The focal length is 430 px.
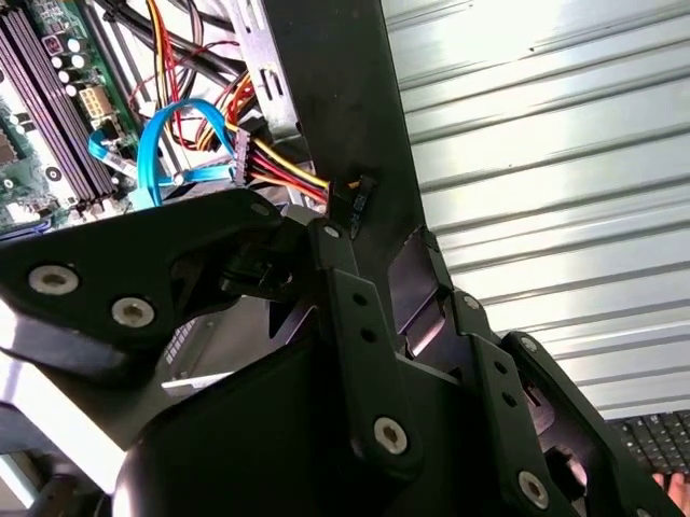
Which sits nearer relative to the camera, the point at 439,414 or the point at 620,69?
the point at 439,414

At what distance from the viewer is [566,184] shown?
0.332 m

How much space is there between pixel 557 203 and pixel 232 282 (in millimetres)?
313

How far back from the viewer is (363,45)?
13.6cm

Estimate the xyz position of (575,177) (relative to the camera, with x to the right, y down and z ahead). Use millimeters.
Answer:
(180, -61, 328)

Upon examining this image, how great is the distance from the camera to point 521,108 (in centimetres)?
30.6

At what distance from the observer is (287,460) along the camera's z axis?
0.062 metres

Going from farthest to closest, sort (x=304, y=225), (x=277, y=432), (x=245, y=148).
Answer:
1. (x=245, y=148)
2. (x=304, y=225)
3. (x=277, y=432)

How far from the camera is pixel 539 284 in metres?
0.378

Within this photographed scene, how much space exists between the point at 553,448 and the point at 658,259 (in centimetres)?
34.0

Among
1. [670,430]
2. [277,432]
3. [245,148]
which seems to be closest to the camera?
[277,432]

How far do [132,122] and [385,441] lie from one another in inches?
12.87

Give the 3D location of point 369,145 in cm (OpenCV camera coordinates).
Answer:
(0.9, -3.9, 15.1)

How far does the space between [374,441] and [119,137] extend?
0.322 metres

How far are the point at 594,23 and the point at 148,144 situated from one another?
0.289 meters

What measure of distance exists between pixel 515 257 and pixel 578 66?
15.4cm

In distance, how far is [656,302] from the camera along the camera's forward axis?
377mm

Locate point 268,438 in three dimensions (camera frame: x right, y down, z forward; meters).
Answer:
(-0.011, 0.027, 0.064)

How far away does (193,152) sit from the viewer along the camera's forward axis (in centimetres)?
32.7

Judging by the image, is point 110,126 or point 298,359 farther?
point 110,126

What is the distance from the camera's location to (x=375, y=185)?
15.5 cm

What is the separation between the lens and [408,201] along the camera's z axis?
160mm

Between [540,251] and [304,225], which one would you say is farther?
[540,251]
